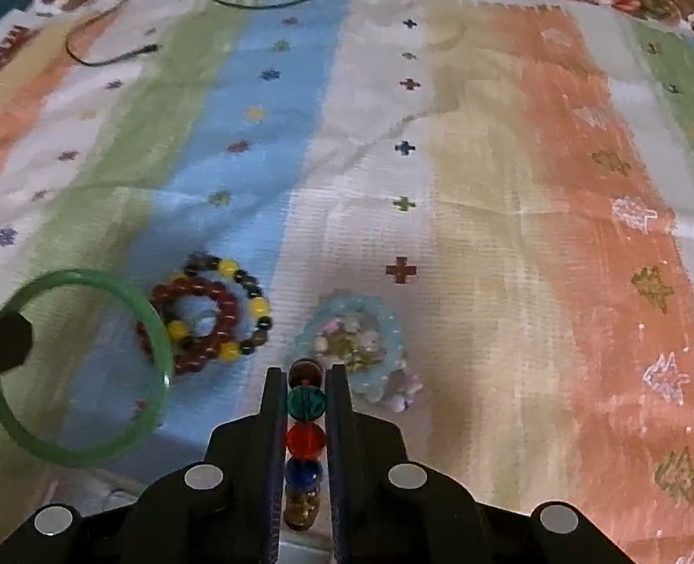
Query: How far from the camera would you say the surface at (120, 470) is?
A: 24.7 centimetres
B: 2.9 centimetres
C: 5.9 centimetres
D: 12.0 centimetres
Result: A
Query: The surface at (111, 97) — depth?
A: 45.7 centimetres
B: 25.2 centimetres
C: 13.9 centimetres
Result: A
Query: How distant is the surface at (136, 138) from the surface at (200, 224)?
A: 14.2 centimetres
B: 21.0 centimetres
Result: A
Query: Checking: how far is the surface at (219, 58) from my camera right now?
A: 25.3 centimetres
B: 48.3 centimetres
Result: B
Query: Compute the depth of the surface at (200, 224) in camera coordinates.
A: 52.6 centimetres
B: 35.0 centimetres
Result: B
Query: how far apart the surface at (120, 470) and the surface at (557, 29)
A: 35.3 centimetres
B: 63.5 centimetres
Result: B
